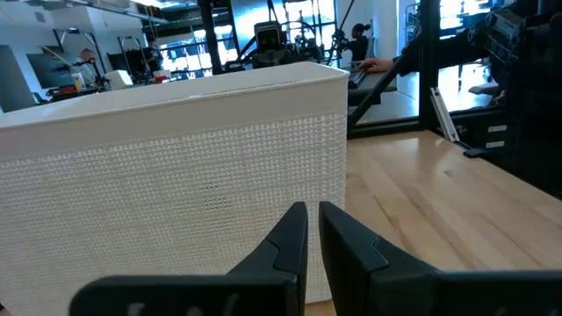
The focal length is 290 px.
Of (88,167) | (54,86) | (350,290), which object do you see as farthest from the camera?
(54,86)

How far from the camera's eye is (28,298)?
0.243 m

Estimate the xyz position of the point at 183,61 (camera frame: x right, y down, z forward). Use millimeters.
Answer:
(-1533, -1539, 4374)

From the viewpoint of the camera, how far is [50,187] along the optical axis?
20.1 cm

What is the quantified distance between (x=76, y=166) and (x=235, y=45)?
3.174 ft

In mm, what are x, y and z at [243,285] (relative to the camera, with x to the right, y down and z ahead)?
(-5, 16, 35)

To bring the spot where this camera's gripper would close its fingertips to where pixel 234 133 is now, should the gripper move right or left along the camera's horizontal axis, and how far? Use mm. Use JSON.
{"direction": "left", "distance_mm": 43}

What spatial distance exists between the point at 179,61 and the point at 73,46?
1.358 meters

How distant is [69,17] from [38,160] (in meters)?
5.190

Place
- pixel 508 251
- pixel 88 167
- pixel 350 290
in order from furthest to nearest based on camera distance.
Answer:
pixel 508 251, pixel 88 167, pixel 350 290

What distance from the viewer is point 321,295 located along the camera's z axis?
266mm

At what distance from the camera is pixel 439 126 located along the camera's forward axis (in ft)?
2.263

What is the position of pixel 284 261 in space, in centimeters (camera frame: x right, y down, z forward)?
(0.0, 2.2, 6.3)

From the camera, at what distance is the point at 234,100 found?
0.598 ft

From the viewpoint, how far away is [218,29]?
1.130m

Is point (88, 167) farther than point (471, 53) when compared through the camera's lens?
No

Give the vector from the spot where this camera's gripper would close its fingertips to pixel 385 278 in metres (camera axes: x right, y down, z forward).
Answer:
(0.009, 0.003, -0.056)

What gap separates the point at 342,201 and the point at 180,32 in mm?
4942

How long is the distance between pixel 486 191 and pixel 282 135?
15.16 inches

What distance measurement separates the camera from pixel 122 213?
214 millimetres

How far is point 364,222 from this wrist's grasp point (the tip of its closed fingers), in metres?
0.312

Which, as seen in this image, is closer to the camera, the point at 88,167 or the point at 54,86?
the point at 88,167

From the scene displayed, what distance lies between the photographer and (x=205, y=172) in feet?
0.665

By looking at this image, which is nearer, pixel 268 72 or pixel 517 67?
pixel 268 72

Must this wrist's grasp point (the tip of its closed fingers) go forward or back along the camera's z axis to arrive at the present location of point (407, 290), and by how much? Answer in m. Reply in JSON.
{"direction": "back", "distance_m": 0.066}

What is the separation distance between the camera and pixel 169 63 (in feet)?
14.291

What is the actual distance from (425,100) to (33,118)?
738 millimetres
